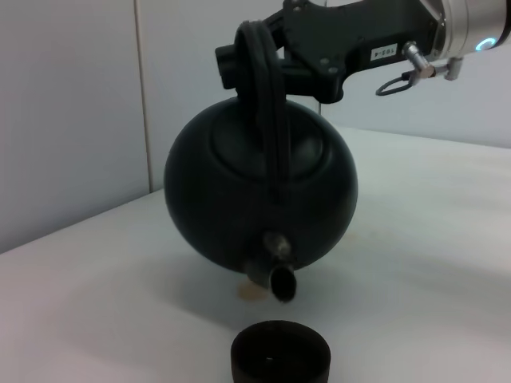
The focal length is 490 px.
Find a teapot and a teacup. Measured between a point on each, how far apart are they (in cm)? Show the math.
Teapot: at (260, 187), depth: about 26.1 cm
Teacup: at (279, 360), depth: about 27.8 cm
Difference in the image plane: about 9.9 cm
Depth difference = 27.8 - 26.1 = 1.7 cm
Distance = sqrt(difference in the image plane^2 + depth difference^2) = sqrt(9.9^2 + 1.7^2) = 10.0 cm
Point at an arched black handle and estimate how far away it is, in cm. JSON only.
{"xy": [267, 88], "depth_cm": 24.3}
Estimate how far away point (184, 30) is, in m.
0.535
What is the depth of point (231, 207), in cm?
26.5
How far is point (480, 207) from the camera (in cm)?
49.6
